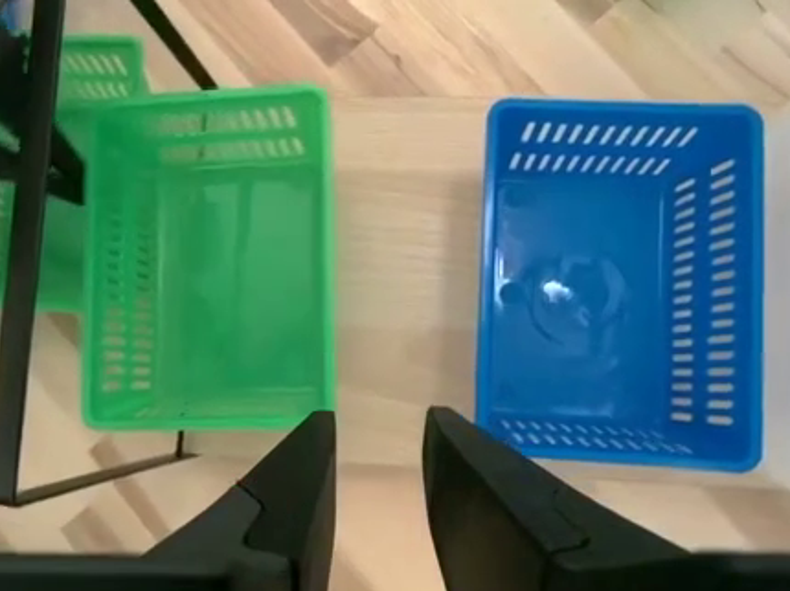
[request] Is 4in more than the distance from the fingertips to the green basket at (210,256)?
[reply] no
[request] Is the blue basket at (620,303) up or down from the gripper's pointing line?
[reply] down
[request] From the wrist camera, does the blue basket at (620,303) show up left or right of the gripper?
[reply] right
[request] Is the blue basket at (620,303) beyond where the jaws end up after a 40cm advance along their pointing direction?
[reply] no
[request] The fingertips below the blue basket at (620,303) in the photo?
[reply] yes
